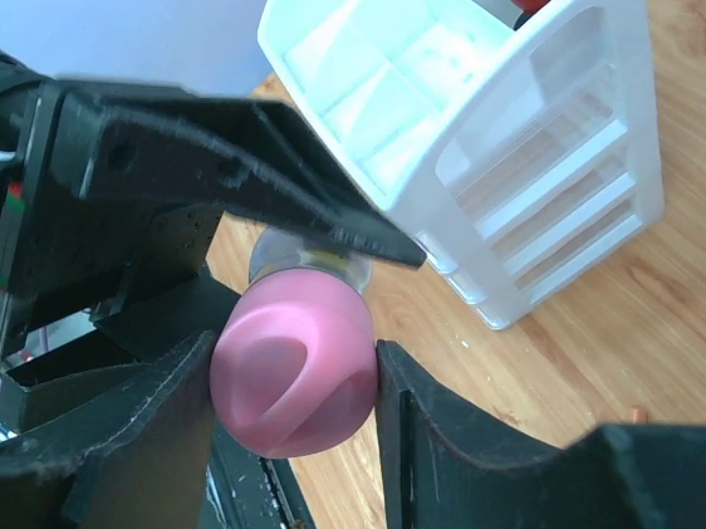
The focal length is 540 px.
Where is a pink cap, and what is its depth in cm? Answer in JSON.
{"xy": [294, 366], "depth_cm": 12.2}
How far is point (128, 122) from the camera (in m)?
0.12
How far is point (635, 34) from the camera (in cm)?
27.4
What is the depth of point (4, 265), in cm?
13.8
